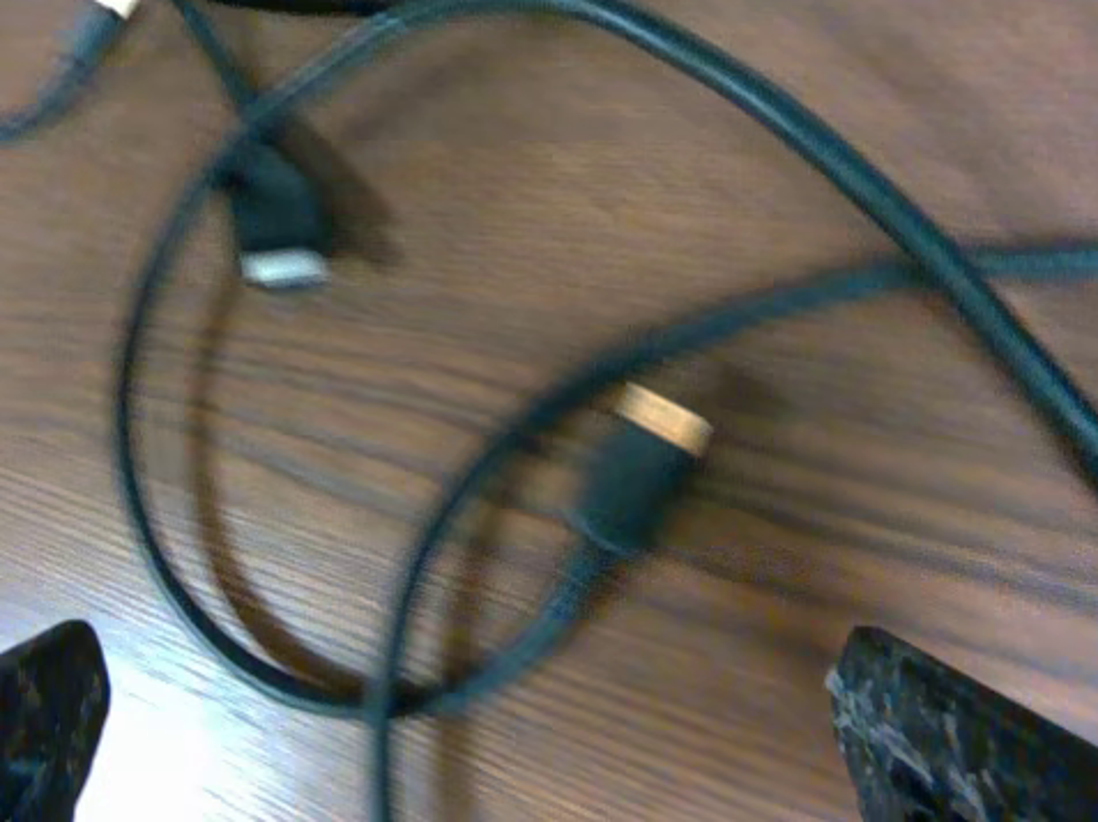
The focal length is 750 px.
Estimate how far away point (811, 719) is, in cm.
12.0
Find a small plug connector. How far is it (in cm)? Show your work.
Location: (650, 454)
Endpoints: (602, 547), (673, 404)
Size in pixels = sqrt((673 - 602)^2 + (547 - 404)^2) = 160 px
True size: about 2.7 cm
Depth = focal length * true size / size in pixels = 750 * 2.7 / 160 = 12.7 cm
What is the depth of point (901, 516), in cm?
12.1
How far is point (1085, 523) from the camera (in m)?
0.111
